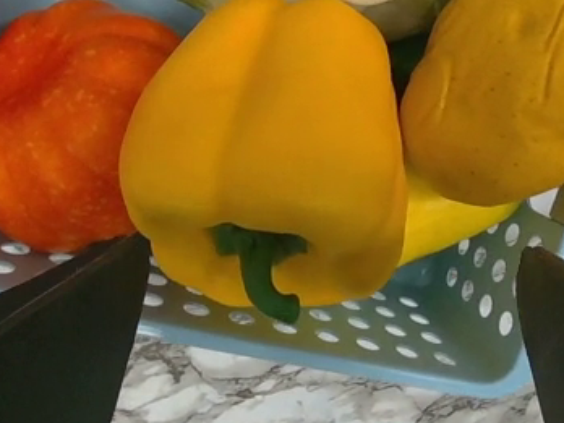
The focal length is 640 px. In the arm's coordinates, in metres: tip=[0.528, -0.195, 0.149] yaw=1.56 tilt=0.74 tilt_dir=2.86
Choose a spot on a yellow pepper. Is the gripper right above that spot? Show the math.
Yellow pepper: at (263, 170)
Where the gripper would land: (320, 255)
Offset right in the picture: about -0.014 m
Offset up in the picture: about 0.023 m
Picture right, in the arm's axes = (cos(yaw), sin(yaw)) = (cos(1.56), sin(1.56)) = (0.011, 1.000)
Picture up, in the arm's axes = (-sin(yaw), cos(yaw)) = (-1.000, 0.011)
Move = offset right * picture right + offset up * picture up = -0.014 * (0.011, 1.000) + 0.023 * (-1.000, 0.011) = (-0.023, -0.014) m
Goal = tip + move = (0.528, -0.195) + (-0.023, -0.014) = (0.505, -0.209) m
Distance to move = sqrt((-0.023)^2 + (-0.014)^2) = 0.027 m
Lined up (within 0.02 m)? 0.027 >= 0.02, so no
